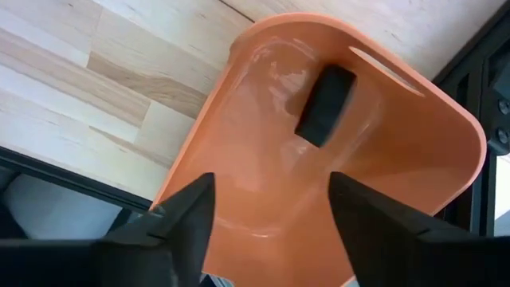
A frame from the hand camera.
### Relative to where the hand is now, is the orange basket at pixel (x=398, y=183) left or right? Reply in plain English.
In this image, the orange basket at pixel (x=398, y=183) sits on the gripper's right.

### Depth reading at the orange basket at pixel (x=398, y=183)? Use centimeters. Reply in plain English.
The orange basket at pixel (x=398, y=183) lies at roughly 17.5 centimeters from the camera.

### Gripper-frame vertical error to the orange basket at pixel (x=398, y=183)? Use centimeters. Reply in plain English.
The TCP, moving up or down in the end effector's frame to center on the orange basket at pixel (x=398, y=183), needs to go 3.2 centimeters down.

